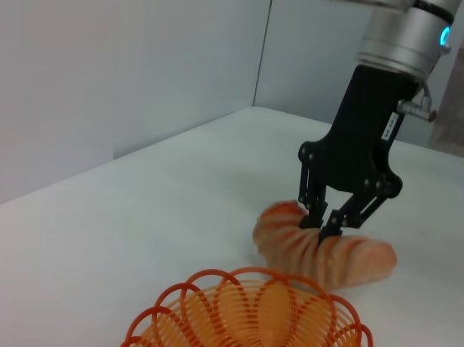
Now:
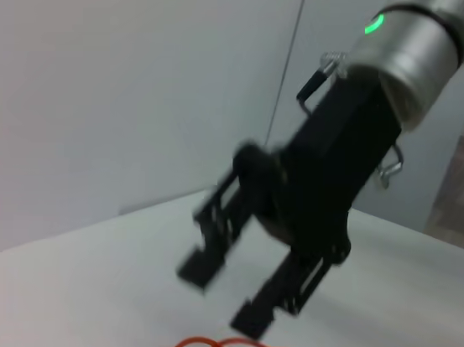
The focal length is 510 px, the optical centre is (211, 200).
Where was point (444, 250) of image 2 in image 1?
[450, 162]
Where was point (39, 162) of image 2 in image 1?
[26, 108]
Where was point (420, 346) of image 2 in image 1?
[433, 258]
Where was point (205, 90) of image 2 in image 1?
[192, 18]
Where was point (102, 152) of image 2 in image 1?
[90, 93]
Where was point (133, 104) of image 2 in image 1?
[117, 38]
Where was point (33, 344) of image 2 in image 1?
[45, 292]
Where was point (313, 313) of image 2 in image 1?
hidden
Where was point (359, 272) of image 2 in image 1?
hidden
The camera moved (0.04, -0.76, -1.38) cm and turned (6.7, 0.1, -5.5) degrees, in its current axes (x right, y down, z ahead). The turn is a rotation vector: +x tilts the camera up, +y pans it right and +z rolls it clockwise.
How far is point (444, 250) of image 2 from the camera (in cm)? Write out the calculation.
Match in image 1: (450, 162)
Lens distortion: small
Corrected for the turn = (450, 162) rotated by (-6.7, -0.1, 5.5) degrees = (449, 245)
Shift in x = 449 − 444 = 5 px, too small to triangulate
Depth by eye ≈ 74.1 cm
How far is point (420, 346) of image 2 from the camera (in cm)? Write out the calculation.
Match in image 1: (433, 258)
Lens distortion: small
Corrected for the turn = (433, 258) rotated by (-6.7, -0.1, 5.5) degrees = (427, 341)
Shift in x = 427 − 420 = 7 px, too small to triangulate
Depth by eye ≈ 48.0 cm
